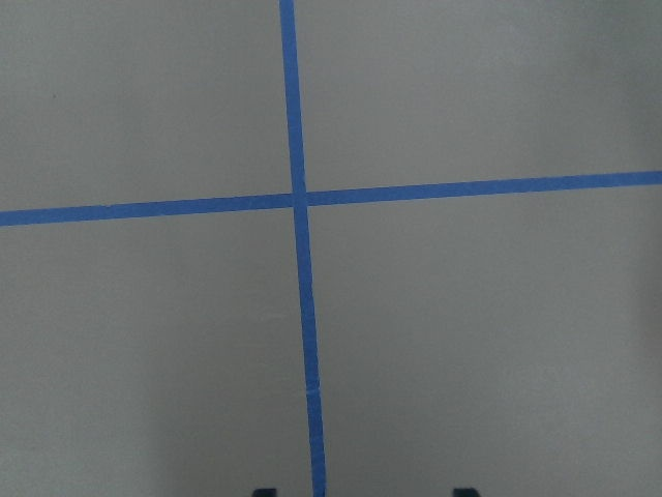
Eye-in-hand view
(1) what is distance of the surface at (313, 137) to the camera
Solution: 0.344 metres
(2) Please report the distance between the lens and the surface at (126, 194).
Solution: 0.339 metres
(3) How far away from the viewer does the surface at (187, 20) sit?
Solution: 0.338 metres
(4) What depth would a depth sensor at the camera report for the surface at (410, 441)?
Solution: 0.352 metres
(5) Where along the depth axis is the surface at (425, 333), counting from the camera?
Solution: 0.351 metres
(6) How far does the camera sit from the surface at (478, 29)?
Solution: 0.349 metres
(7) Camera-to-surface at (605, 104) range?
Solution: 0.355 metres
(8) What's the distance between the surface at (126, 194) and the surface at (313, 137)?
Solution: 0.138 metres
